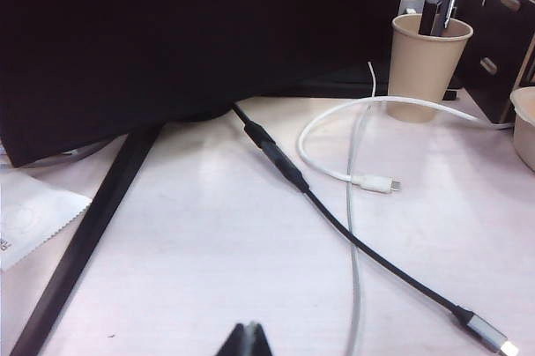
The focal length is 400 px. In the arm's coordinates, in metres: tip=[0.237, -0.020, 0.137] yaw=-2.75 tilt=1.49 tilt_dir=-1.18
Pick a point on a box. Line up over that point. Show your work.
Box: at (501, 40)
Where the gripper would land: below the image
Error right in the image ≈ 0.223 m
Error up in the image ≈ 0.370 m
Image right, in the arm's axes = (cos(yaw), sin(yaw)) = (cos(-2.75), sin(-2.75)) = (-0.924, -0.382)
Image up, in the arm's axes = (-sin(yaw), cos(yaw)) = (0.382, -0.924)
Move = error right × image right + error up × image up = 0.223 × (-0.924, -0.382) + 0.370 × (0.382, -0.924) = (-0.065, -0.427) m
Target = tip + move = (0.237, -0.020) + (-0.065, -0.427) = (0.172, -0.447) m
Distance to move = √((-0.065)² + (-0.427)²) = 0.432 m
Already lined up (within 0.02 m)? 0.432 ≥ 0.02, so no
